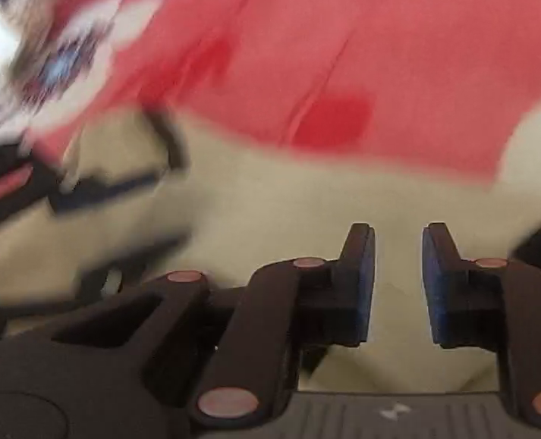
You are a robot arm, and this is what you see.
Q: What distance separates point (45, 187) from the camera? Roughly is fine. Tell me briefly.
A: The camera sees point (45, 187) at a depth of 26 cm.
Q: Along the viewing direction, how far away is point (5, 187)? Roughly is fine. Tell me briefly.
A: Measured from the camera, point (5, 187) is 26 cm away.
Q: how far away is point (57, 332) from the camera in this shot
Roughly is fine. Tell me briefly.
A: Looking through the camera, point (57, 332) is about 8 cm away.
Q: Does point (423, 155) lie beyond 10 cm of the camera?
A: Yes
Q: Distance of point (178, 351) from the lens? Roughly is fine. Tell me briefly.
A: The z-distance from the camera to point (178, 351) is 8 cm.
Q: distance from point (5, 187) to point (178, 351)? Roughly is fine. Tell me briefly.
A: Measured in 3D, the distance from point (5, 187) to point (178, 351) is 21 cm.
